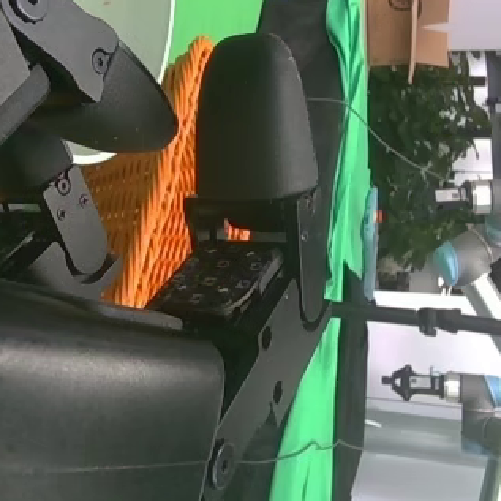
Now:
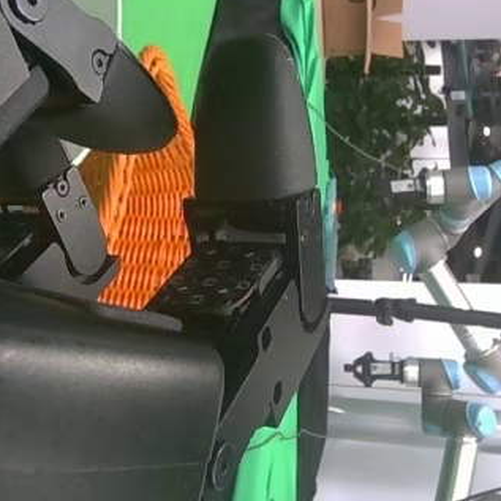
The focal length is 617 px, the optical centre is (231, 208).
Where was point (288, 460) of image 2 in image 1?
[324, 471]
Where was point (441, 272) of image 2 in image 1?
[485, 285]
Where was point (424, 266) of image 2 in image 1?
[466, 279]
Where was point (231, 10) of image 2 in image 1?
[276, 14]
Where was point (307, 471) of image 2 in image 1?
[342, 484]
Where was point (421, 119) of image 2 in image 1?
[464, 131]
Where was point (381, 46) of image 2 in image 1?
[426, 56]
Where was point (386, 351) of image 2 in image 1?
[426, 365]
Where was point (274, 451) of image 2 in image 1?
[309, 461]
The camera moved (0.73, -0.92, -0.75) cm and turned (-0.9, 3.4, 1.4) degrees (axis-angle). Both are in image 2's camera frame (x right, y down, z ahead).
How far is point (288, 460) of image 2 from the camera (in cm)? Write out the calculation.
Same point in image 1: (324, 471)
Lens distortion: small
Corrected for the turn = (324, 471) rotated by (0.9, -3.4, -1.4) degrees = (293, 456)
Parallax in x = 293 - 288 = 5 px, too small to triangulate
Depth by eye ≈ 103.9 cm
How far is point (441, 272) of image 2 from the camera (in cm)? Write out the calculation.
Same point in image 1: (485, 285)
Lens distortion: small
Corrected for the turn = (485, 285) rotated by (0.9, -3.4, -1.4) degrees = (444, 268)
Parallax in y = 268 - 272 = -4 px, too small to triangulate
Depth by eye ≈ 168.1 cm
